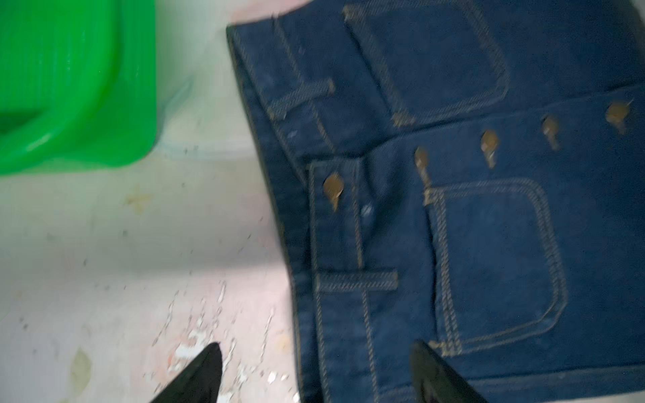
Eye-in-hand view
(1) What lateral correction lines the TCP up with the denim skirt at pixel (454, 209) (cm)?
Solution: right 11.6
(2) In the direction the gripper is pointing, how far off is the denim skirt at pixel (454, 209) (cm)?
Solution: 10.6
